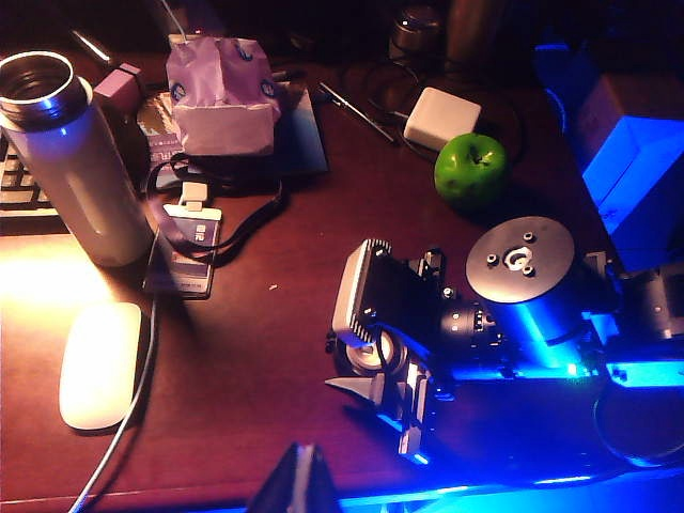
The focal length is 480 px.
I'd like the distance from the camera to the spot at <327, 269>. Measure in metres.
Approx. 0.502 m
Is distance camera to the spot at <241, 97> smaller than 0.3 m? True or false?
False
